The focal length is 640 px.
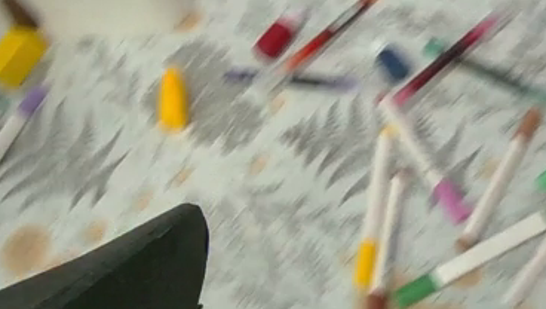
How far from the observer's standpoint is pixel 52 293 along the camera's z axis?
3.85 inches

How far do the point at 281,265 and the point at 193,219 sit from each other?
12.97 inches

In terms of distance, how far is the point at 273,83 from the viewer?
549 millimetres

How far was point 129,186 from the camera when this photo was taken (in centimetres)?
54.2

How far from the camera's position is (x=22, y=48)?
0.627 metres

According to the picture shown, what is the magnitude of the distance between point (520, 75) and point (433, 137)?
87 mm

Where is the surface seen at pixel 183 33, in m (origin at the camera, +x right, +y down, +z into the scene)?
(-0.079, -0.111, 0.611)

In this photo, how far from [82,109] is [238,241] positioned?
207 millimetres

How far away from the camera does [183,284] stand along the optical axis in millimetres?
137

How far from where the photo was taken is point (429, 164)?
45.9 cm

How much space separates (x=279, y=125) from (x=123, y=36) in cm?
19.6

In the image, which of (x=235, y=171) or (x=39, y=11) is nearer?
(x=235, y=171)

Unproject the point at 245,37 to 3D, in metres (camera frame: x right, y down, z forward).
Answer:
(-0.022, -0.104, 0.585)

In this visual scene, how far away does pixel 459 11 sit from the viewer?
52.8 cm

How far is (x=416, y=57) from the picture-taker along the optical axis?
518 millimetres

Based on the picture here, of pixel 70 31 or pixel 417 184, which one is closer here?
pixel 417 184

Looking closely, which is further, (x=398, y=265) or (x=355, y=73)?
(x=355, y=73)

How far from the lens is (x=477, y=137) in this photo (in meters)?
0.466

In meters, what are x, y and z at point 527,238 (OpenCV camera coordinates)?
(0.170, 0.057, 0.410)

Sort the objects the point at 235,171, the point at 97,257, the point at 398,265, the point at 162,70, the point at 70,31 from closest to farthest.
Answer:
the point at 97,257 → the point at 398,265 → the point at 235,171 → the point at 162,70 → the point at 70,31

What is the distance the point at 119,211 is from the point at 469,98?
28.8 cm

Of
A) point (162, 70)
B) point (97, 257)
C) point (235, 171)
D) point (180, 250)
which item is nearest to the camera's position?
point (97, 257)

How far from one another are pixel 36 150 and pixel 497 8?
0.412 meters
